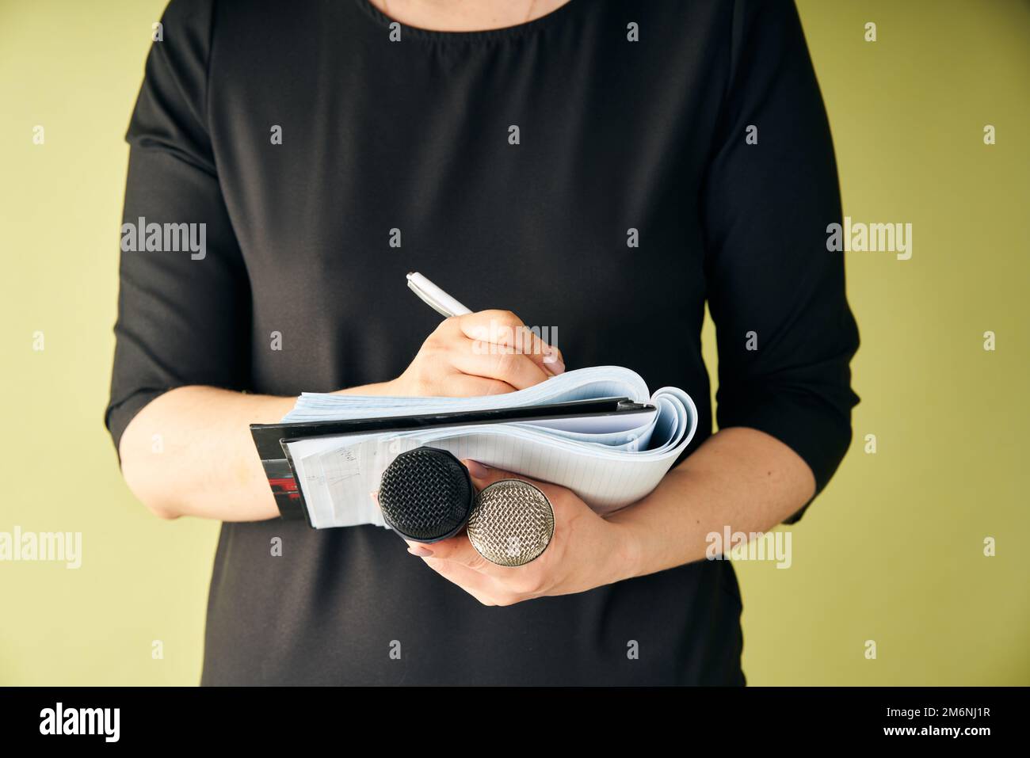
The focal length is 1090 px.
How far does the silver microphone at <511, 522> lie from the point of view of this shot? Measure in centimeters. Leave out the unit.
66.6

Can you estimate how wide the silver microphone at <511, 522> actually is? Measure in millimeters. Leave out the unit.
52

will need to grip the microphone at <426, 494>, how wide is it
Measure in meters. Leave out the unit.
0.056

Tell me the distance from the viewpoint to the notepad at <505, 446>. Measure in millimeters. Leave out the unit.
698

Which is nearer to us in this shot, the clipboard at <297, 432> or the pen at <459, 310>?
clipboard

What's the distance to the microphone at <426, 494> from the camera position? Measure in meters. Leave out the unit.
0.646

